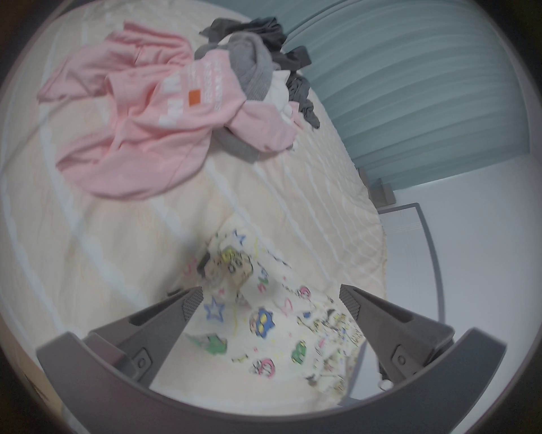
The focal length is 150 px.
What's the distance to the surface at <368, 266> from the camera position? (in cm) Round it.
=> about 50 cm
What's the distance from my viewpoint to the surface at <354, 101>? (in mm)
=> about 887 mm
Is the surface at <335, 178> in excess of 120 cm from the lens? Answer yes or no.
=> no
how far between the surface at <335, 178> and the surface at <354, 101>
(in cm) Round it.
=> about 96 cm
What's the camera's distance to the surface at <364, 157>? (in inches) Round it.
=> about 48 in
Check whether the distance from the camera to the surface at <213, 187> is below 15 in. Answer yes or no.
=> yes
